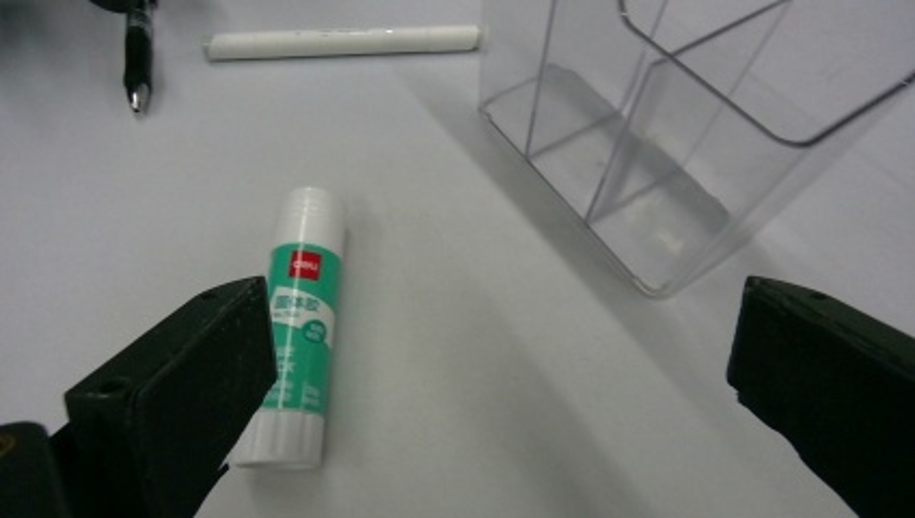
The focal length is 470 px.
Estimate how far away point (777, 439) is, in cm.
15.6
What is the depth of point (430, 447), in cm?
15.5
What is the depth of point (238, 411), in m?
0.077
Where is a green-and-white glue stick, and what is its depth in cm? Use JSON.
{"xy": [301, 324], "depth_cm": 15.1}
